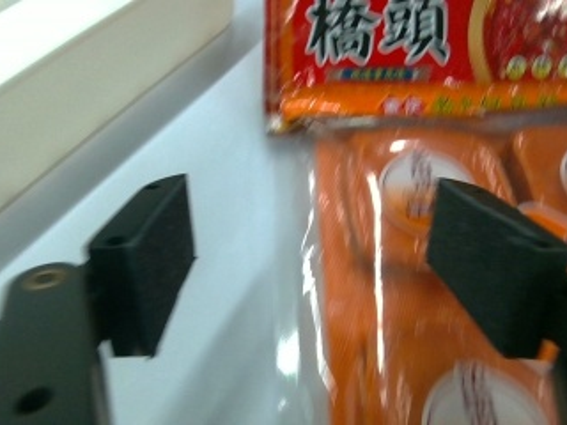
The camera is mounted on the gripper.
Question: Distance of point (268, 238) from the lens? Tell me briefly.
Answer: Close to 15.9 cm.

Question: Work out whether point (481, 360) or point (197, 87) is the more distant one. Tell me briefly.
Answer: Looks like point (197, 87).

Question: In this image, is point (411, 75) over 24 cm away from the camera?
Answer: No

